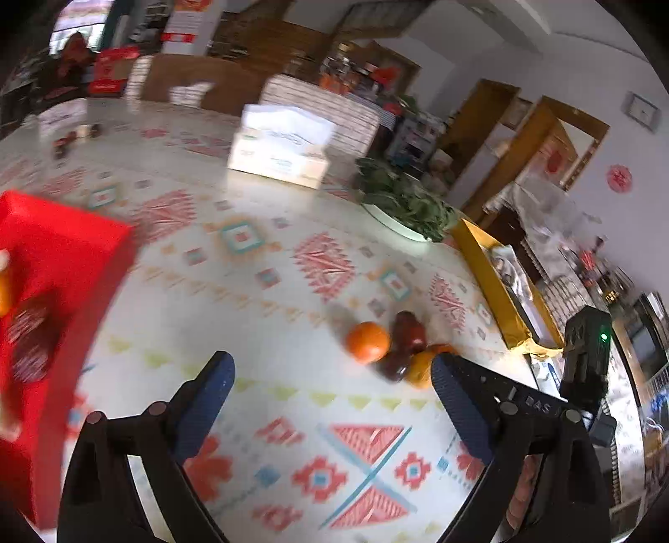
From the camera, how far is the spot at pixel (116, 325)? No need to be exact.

about 5 inches

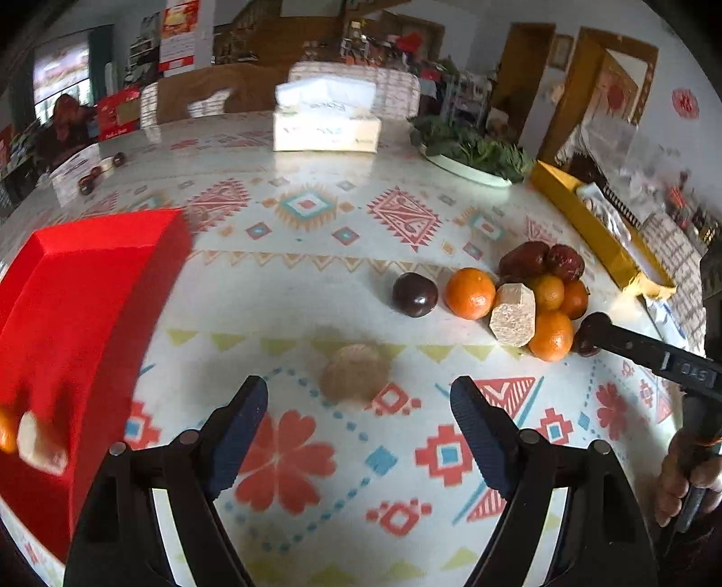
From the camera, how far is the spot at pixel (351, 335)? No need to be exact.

about 6 inches

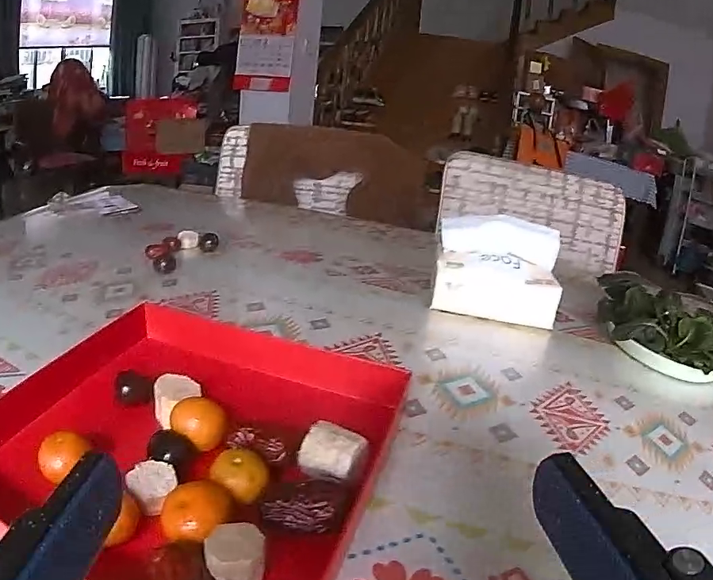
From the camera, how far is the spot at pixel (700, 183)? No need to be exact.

about 124 inches

